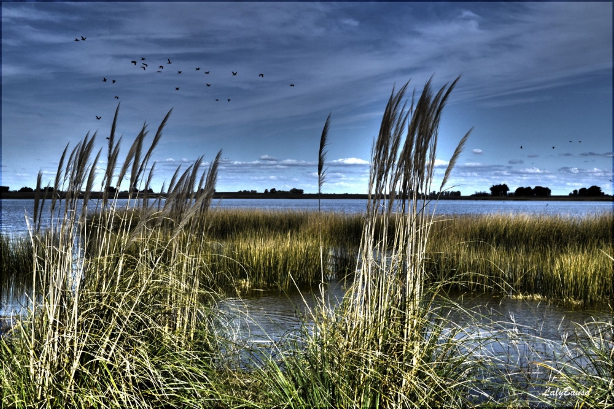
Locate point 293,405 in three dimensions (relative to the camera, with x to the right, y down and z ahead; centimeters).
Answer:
(-7, 104, 228)

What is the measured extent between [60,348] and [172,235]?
1117 mm

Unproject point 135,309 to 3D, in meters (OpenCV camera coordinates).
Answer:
(-1.12, 0.69, 2.88)

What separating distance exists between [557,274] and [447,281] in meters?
5.10

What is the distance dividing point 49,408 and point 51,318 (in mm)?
469

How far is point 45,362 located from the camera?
96.3 inches

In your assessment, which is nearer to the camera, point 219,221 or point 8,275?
point 8,275

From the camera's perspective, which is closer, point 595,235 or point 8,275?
point 8,275

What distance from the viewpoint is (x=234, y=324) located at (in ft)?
13.7

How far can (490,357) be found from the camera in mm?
2715

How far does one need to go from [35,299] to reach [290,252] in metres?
5.25

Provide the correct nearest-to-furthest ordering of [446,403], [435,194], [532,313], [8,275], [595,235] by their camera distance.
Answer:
1. [446,403]
2. [435,194]
3. [532,313]
4. [8,275]
5. [595,235]

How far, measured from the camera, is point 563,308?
20.0ft

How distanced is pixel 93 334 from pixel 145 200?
128 cm

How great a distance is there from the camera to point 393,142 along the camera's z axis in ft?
8.75

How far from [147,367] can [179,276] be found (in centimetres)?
109

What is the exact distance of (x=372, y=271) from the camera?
9.22 ft

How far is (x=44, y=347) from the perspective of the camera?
8.15ft

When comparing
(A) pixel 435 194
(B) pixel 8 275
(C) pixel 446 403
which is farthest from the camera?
(B) pixel 8 275

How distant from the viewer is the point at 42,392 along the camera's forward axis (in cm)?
244

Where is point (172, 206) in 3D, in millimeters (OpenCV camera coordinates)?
(-1092, 20, 3578)

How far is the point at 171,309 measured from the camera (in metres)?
3.17

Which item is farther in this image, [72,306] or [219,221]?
[219,221]
